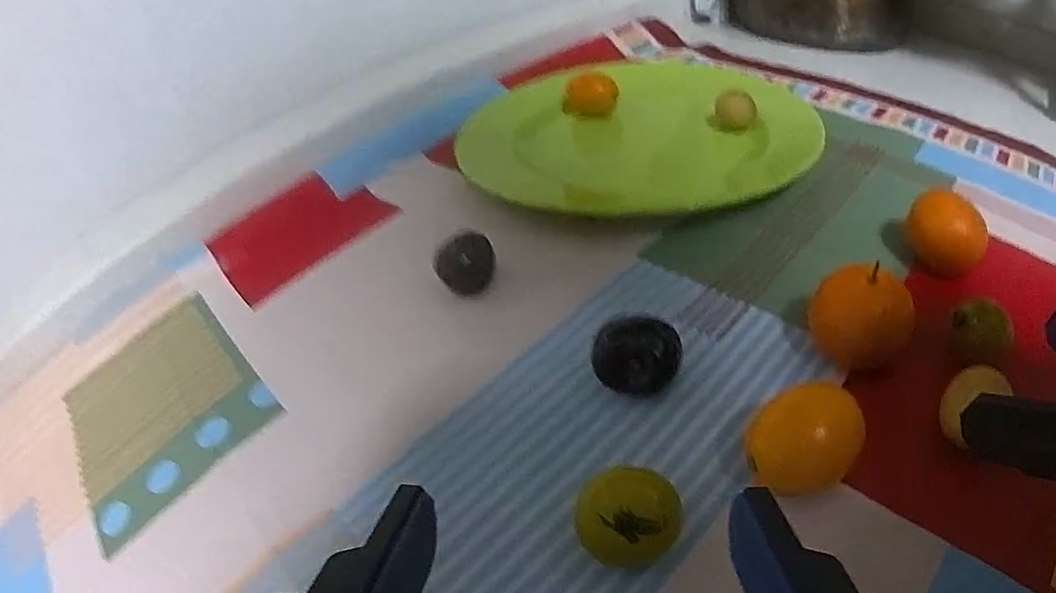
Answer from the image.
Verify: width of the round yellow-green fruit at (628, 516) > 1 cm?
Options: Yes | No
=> Yes
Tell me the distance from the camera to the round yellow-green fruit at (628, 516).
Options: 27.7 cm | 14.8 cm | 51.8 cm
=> 14.8 cm
